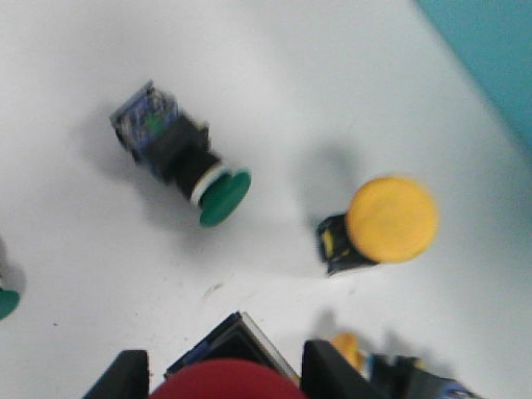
Query: What would you say the width of the yellow-capped button @ x=394, y=213 is? Report lengths in cm. Roughly is fine. Leave out the unit.
Result: 4
Query: what is distance of the yellow-capped button @ x=394, y=213 to the camera
Report lengths in cm. Roughly is fine. Leave out the unit.
Result: 22
